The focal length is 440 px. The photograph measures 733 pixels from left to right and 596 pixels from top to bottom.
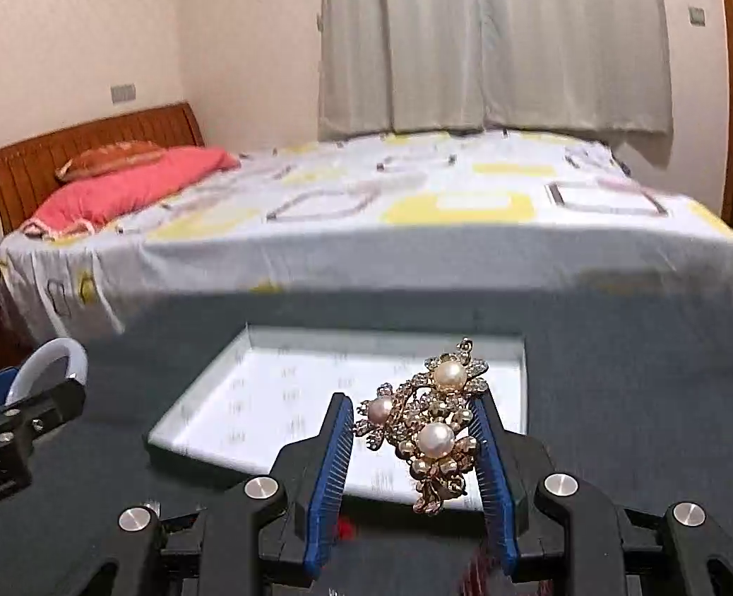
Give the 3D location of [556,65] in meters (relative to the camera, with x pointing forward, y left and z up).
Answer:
(1.546, -0.795, 1.013)

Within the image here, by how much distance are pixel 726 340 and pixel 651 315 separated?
11.2 centimetres

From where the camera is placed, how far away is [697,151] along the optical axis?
5.095 ft

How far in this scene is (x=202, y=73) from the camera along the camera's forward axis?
209.9 cm

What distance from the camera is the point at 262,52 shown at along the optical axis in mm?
1974

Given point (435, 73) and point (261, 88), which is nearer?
point (435, 73)

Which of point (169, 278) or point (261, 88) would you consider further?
point (261, 88)

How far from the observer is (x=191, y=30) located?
1991 millimetres

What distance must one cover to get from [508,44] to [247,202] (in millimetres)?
1347

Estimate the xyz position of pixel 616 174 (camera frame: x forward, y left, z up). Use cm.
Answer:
(103.0, -69.2, 35.0)

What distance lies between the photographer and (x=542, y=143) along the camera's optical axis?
1.513m

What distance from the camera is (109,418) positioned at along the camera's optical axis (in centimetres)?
42.8

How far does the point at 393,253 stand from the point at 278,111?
1.772m

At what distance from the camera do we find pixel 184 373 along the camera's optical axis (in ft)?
1.624

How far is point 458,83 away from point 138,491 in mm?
1880

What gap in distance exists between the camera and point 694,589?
0.127 feet

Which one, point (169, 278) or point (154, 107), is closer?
point (169, 278)
